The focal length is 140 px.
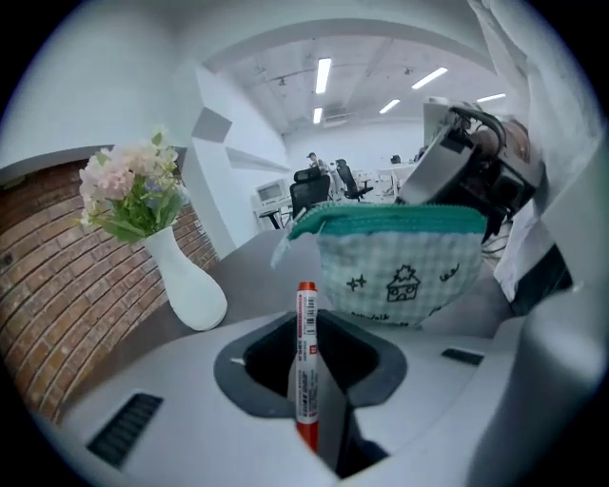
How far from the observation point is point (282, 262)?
1.323 feet

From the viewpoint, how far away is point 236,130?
139.3cm

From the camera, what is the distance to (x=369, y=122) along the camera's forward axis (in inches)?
145.24

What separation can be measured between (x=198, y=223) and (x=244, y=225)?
0.369 metres

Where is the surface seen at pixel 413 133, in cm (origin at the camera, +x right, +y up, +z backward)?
(379.9, 386.4, -362.4)

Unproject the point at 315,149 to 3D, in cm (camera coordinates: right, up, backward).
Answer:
(31.5, 302.5, -418.7)

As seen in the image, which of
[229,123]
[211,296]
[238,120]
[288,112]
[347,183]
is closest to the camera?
[211,296]

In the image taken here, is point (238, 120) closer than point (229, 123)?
No

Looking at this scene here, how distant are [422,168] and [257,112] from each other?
364.0cm

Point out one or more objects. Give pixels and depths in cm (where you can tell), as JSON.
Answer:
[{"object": "pen", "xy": [305, 352], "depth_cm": 9.1}, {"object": "pencil pouch", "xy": [401, 266]}]

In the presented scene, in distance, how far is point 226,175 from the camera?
3.392ft

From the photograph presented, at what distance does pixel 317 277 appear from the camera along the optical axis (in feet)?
0.999

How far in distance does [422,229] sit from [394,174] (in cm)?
328.8

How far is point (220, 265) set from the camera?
1.586 feet

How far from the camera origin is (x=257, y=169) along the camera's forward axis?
7.494ft

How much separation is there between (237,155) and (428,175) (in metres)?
1.938

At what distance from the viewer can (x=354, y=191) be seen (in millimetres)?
2776

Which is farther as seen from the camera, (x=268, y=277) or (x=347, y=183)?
(x=347, y=183)
